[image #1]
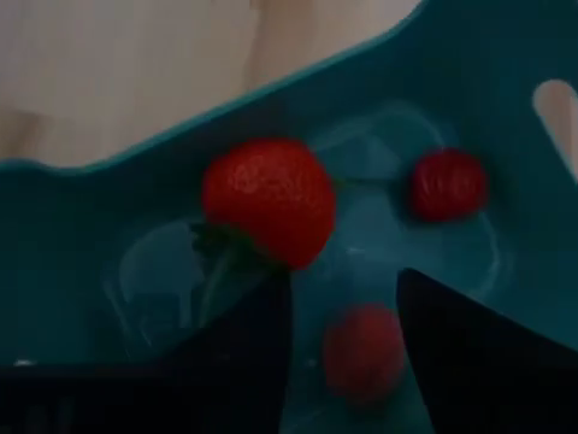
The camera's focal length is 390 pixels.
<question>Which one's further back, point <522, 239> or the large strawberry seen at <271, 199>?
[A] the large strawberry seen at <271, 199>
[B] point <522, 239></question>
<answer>B</answer>
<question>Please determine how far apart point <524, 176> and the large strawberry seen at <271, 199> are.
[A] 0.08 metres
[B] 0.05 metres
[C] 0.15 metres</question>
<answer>A</answer>
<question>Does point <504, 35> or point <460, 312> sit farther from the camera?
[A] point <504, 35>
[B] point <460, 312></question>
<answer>A</answer>
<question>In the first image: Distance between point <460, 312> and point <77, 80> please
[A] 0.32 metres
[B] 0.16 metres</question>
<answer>B</answer>
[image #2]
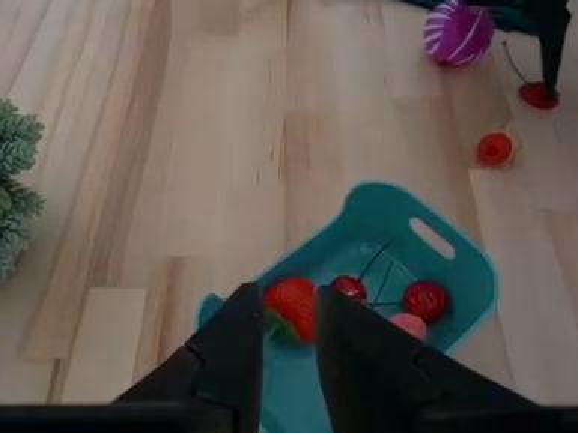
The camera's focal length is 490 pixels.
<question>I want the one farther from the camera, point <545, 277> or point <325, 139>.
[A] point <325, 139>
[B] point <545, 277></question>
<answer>A</answer>
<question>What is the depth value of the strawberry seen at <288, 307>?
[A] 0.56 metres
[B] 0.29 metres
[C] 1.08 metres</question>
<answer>B</answer>
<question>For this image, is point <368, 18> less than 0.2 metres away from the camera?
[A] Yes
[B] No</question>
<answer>B</answer>
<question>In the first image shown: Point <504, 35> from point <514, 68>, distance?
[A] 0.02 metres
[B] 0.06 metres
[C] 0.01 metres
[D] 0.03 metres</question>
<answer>C</answer>
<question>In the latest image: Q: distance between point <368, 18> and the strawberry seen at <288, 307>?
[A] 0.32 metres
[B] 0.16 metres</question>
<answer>A</answer>
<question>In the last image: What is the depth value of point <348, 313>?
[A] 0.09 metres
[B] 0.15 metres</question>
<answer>A</answer>
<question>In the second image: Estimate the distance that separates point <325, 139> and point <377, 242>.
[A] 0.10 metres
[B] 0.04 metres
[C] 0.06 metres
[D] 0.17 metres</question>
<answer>A</answer>
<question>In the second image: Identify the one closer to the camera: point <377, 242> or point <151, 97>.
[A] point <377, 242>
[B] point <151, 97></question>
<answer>A</answer>
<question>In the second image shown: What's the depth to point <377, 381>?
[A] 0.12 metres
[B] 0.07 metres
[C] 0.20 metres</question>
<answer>B</answer>
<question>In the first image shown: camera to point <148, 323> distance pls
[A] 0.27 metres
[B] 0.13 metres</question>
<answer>B</answer>
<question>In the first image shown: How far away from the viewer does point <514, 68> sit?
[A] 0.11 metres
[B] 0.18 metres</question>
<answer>A</answer>
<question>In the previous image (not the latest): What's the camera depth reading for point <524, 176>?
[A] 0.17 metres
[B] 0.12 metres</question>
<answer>B</answer>
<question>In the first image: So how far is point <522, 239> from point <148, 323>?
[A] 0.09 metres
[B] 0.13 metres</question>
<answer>B</answer>
